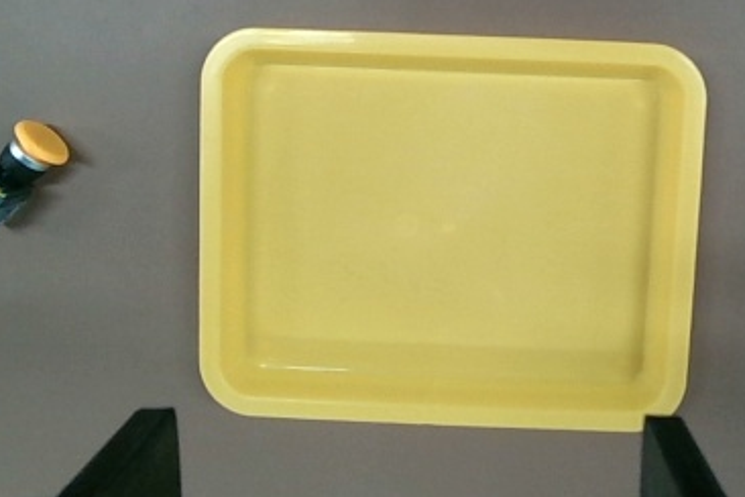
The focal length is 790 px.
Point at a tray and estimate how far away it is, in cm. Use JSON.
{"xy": [450, 223], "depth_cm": 55.4}
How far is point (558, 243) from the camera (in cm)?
55.5
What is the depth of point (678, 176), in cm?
52.7
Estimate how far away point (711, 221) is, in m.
0.552
